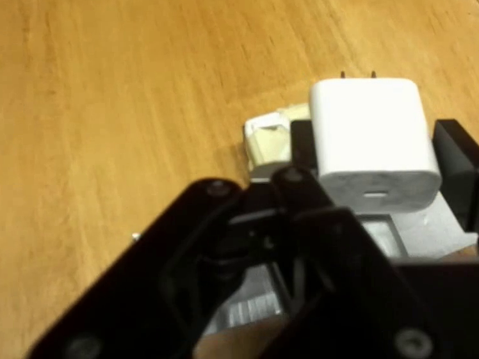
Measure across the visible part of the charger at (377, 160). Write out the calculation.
Real size ≈ 5.0 cm
Opposite edges: (367, 79), (384, 213)
Size in pixels = sqrt((384 - 367)^2 + (213 - 79)^2) = 135 px
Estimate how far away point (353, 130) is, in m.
0.162
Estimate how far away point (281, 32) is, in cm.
26.4
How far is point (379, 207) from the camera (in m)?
0.171
